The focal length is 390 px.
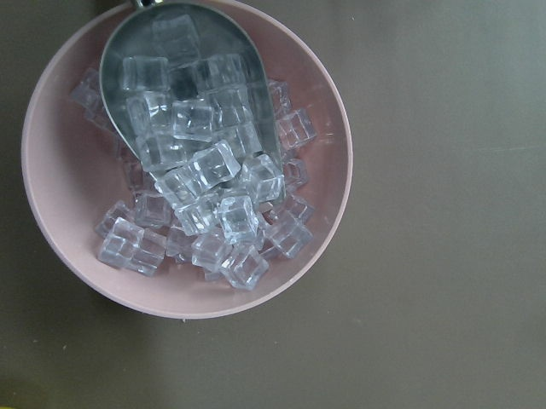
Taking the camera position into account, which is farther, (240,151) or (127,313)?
(127,313)

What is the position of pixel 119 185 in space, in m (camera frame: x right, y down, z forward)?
(-0.122, -0.014, 0.312)

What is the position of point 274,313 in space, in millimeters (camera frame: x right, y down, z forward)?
(0, 100, 356)

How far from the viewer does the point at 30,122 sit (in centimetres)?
22.7

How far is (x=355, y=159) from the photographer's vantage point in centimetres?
36.0

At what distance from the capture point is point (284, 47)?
26.3cm

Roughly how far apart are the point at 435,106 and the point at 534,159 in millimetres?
118

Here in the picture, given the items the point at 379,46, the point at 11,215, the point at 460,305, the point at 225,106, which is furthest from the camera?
the point at 460,305

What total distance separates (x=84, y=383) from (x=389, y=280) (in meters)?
0.283

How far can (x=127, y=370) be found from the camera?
0.337 metres

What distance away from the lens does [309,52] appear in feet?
0.826

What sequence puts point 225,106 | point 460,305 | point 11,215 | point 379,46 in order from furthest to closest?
point 460,305
point 379,46
point 11,215
point 225,106

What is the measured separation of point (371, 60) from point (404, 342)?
0.267 meters

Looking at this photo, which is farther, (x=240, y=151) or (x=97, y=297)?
(x=97, y=297)

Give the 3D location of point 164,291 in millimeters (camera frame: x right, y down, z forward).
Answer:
(-76, 61, 271)

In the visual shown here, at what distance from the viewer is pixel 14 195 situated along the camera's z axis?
1.039 ft

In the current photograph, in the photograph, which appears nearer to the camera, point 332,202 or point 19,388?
point 332,202

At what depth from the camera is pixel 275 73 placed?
11.47 inches

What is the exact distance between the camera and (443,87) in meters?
0.370

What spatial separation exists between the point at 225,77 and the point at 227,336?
22.2cm

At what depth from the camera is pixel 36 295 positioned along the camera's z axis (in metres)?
0.323

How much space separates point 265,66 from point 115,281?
18.3 centimetres

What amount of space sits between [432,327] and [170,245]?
264mm
